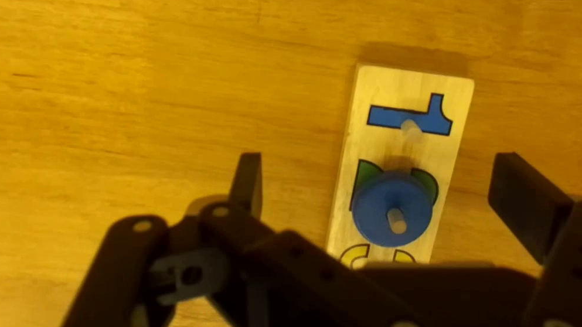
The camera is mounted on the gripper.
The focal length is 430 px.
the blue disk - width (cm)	3.9
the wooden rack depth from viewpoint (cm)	20.3
